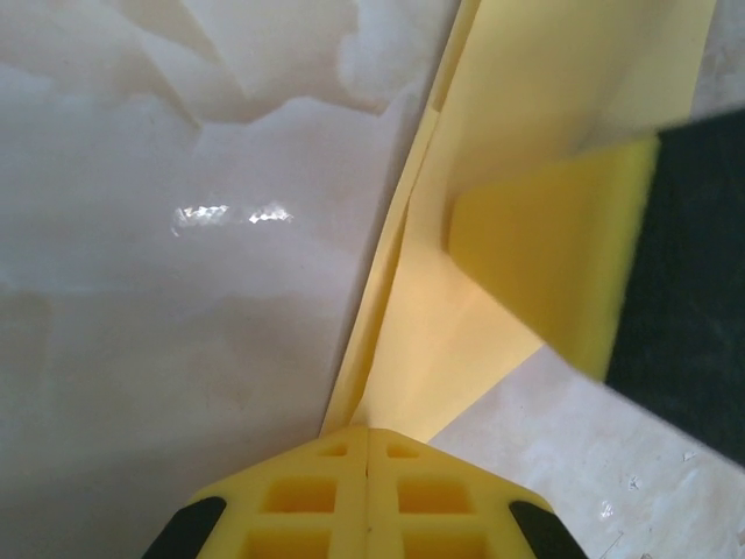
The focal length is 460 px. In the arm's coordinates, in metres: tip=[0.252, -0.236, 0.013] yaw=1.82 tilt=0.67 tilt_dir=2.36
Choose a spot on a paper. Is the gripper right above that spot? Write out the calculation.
Paper: pixel (465, 338)
Where the gripper would land: (362, 446)
Gap right in the picture ~ 0.028 m
Gap up in the picture ~ 0.020 m
Picture right, in the arm's axes = (cos(yaw), sin(yaw)) = (cos(1.82), sin(1.82)) = (-0.247, 0.969)
Picture up, in the arm's axes = (-sin(yaw), cos(yaw)) = (-0.969, -0.247)
Move = gap right * picture right + gap up * picture up = 0.028 * (-0.247, 0.969) + 0.020 * (-0.969, -0.247) = (-0.026, 0.022) m
Target = tip + move = (0.252, -0.236) + (-0.026, 0.022) = (0.226, -0.214) m
Distance to move = sqrt((-0.026)**2 + 0.022**2) = 0.034 m
Lined up (within 0.02 m)? 0.034 >= 0.02, so no
